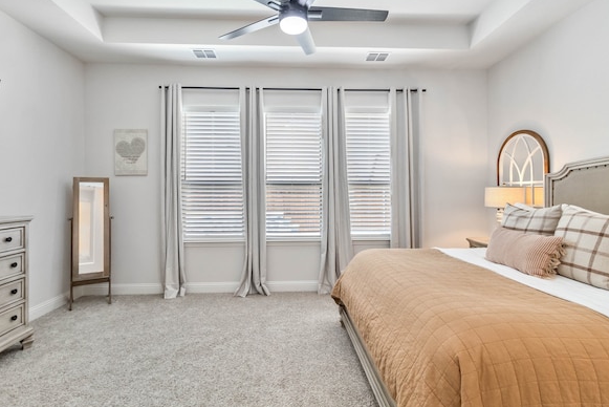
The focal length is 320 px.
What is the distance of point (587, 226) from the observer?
188 centimetres

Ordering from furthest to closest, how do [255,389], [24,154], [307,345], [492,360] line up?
[24,154], [307,345], [255,389], [492,360]

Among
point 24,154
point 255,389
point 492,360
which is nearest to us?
point 492,360

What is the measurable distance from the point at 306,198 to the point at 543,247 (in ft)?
8.33

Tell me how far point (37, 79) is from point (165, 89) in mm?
1200

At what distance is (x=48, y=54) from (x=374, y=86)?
11.8ft

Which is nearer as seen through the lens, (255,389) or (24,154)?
(255,389)

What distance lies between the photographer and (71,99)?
3602 millimetres

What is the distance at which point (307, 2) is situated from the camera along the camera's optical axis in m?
2.15

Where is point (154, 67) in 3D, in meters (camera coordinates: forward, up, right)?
(3.88, 1.65, -1.83)

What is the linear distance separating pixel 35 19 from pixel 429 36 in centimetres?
384

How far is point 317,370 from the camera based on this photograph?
2.10 metres

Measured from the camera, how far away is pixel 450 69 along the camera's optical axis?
4.08 metres

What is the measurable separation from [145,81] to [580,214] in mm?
4385

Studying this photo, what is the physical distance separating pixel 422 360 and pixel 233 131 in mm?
3438

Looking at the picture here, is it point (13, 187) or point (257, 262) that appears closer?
point (13, 187)

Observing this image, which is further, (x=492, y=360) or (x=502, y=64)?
(x=502, y=64)

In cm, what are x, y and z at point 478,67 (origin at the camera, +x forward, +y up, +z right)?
(406, 170, 218)

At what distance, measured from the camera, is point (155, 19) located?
10.9 ft

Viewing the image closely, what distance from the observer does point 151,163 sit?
12.7 ft

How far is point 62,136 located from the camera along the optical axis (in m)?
3.45

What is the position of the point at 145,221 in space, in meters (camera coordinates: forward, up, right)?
(3.84, -0.23, -1.95)

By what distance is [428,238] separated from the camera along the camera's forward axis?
13.4ft
